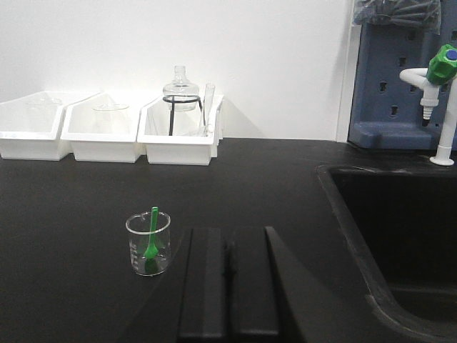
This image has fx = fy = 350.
Measured sideways from the fingers, the position of the green spoon is 8.3 centimeters left.
The approach-axis offset between the TCP and the green spoon is 23.2 centimeters.
To line up on the green spoon, the camera view shows the gripper should go down.
